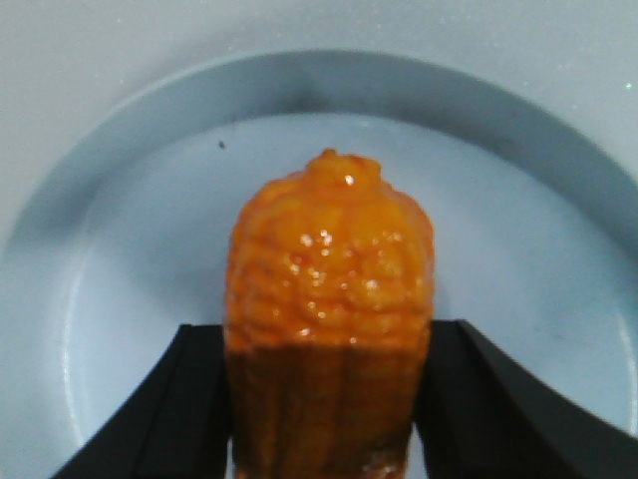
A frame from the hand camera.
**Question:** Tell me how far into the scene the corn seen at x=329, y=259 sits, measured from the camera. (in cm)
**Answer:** 8.7 centimeters

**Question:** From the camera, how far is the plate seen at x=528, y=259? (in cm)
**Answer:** 12.1 centimeters

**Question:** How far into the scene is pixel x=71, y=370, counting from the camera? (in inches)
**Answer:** 5.7 inches

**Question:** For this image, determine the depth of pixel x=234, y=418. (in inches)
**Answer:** 3.9 inches

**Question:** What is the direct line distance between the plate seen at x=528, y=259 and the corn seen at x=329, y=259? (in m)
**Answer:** 0.060 meters

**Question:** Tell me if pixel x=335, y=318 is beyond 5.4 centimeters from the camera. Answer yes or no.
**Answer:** yes

